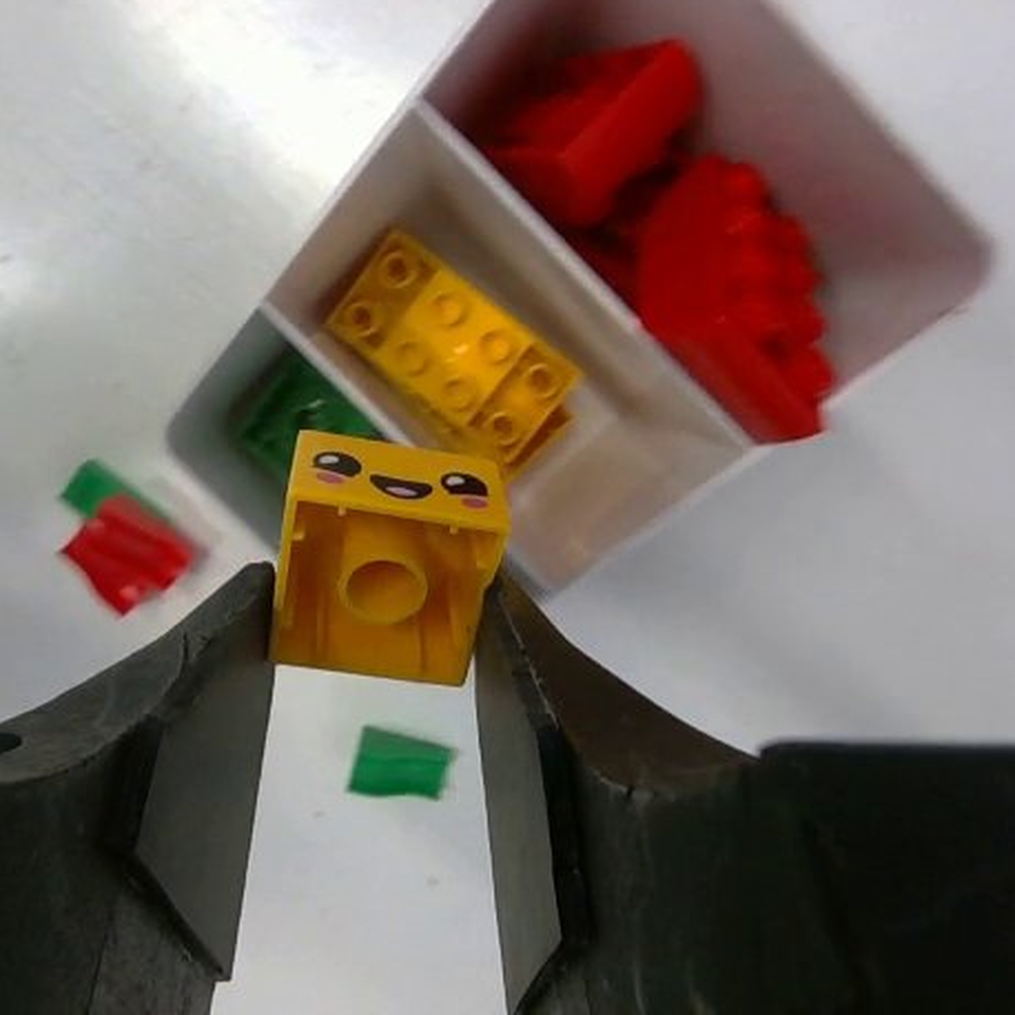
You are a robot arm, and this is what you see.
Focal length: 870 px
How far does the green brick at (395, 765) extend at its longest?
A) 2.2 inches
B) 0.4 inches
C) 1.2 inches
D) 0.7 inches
C)
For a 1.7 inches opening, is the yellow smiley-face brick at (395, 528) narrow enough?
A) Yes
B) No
A)
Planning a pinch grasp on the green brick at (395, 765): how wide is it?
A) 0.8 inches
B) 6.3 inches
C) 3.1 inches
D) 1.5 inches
A)
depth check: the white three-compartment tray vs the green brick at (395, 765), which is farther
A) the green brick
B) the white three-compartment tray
A)
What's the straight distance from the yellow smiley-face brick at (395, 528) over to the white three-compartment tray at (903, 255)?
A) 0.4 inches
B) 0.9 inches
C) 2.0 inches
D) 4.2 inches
D)
